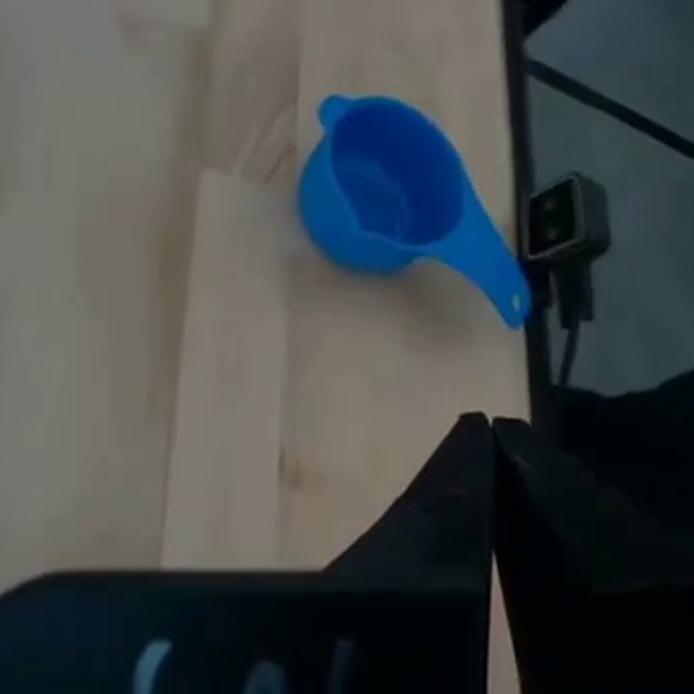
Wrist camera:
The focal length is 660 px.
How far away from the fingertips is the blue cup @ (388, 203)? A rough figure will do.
approx 27 centimeters

